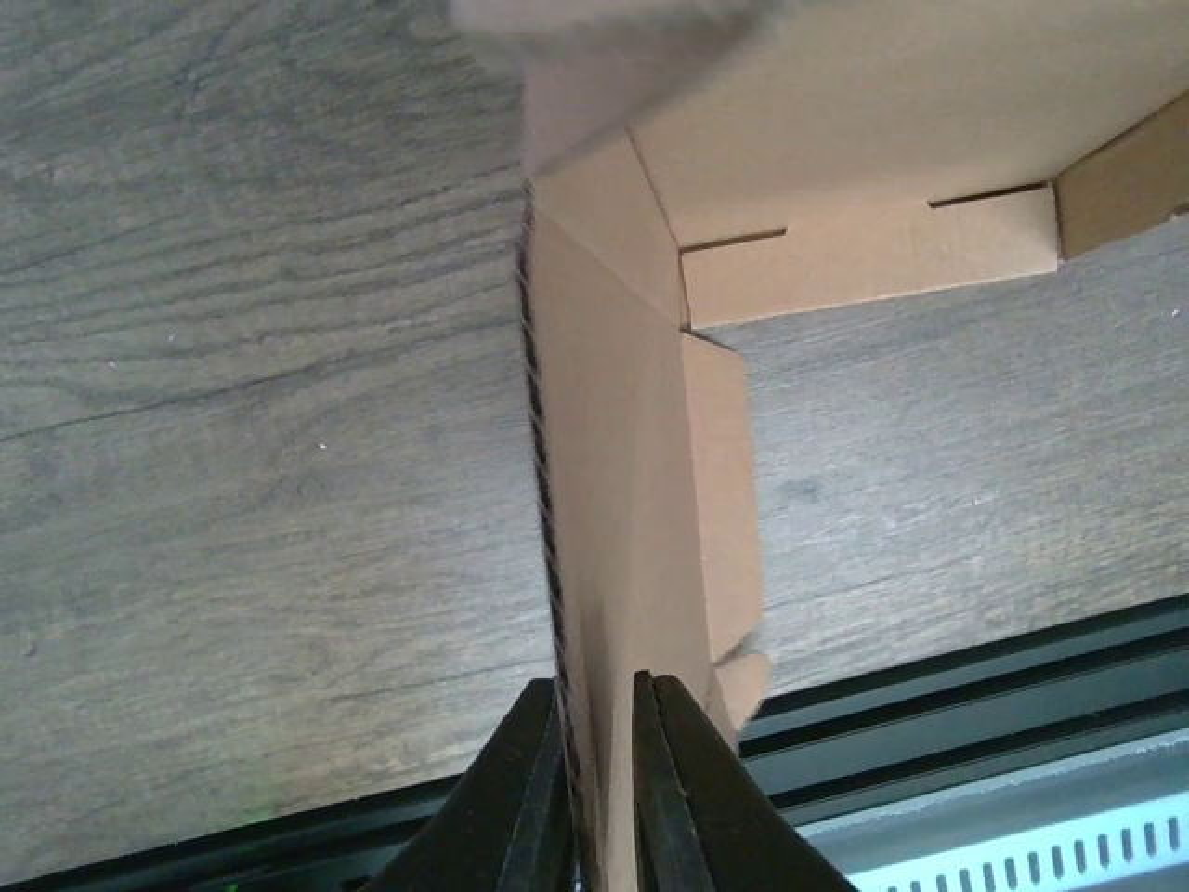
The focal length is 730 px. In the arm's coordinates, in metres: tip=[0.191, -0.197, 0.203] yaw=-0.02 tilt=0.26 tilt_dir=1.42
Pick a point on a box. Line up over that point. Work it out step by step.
Box: pixel (861, 149)
Spot straight below the gripper: (588, 453)
Offset right in the image ≈ 0.071 m
Offset up in the image ≈ 0.093 m
Image right, in the arm's axes = (cos(yaw), sin(yaw)) = (cos(-0.02), sin(-0.02)) = (1.000, -0.020)
Image up, in the arm's axes = (-sin(yaw), cos(yaw)) = (0.020, 1.000)
Move = offset right · image right + offset up · image up = 0.071 · (1.000, -0.020) + 0.093 · (0.020, 1.000) = (0.073, 0.092) m
Target = tip + move = (0.191, -0.197) + (0.073, 0.092) = (0.264, -0.105) m
Length of the move = √(0.073² + 0.092²) = 0.117 m
Lined up to begin with (within 0.02 m)? 0.117 ≥ 0.02, so no
